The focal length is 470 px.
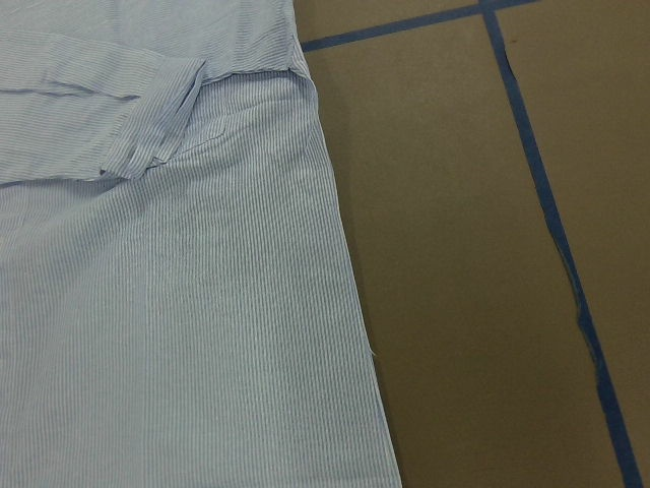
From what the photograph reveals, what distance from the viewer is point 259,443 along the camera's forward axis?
0.984 feet

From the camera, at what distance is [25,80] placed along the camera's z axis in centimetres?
41.6

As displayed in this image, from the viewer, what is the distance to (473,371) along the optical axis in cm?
29.7

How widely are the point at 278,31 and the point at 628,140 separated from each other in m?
0.278

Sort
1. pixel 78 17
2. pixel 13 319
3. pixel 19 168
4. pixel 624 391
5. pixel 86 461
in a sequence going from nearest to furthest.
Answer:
pixel 624 391 < pixel 86 461 < pixel 13 319 < pixel 19 168 < pixel 78 17

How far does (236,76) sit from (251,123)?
0.166 feet

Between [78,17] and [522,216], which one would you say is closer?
[522,216]

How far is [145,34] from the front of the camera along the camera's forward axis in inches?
16.38

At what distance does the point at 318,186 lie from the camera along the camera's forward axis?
34.8 cm

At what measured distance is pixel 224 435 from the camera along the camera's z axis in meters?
0.304

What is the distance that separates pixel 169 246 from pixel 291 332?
11.4 centimetres

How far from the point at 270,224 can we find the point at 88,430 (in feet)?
0.611

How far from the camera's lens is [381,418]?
0.294 m

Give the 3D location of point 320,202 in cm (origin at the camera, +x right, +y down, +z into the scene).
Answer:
(-0.4, -2.9, 34.4)

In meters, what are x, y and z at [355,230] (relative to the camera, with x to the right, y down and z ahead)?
(0.021, -0.009, 0.335)

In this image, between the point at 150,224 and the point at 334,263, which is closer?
the point at 334,263

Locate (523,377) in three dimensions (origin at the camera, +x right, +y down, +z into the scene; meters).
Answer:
(0.123, 0.084, 0.292)

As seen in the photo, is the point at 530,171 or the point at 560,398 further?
the point at 530,171

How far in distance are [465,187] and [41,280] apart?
1.056 ft

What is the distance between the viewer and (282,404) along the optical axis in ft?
1.002

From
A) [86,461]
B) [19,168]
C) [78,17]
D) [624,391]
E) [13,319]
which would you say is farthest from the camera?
[78,17]

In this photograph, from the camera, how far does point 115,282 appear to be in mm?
345

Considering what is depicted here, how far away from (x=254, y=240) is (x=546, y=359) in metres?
0.210
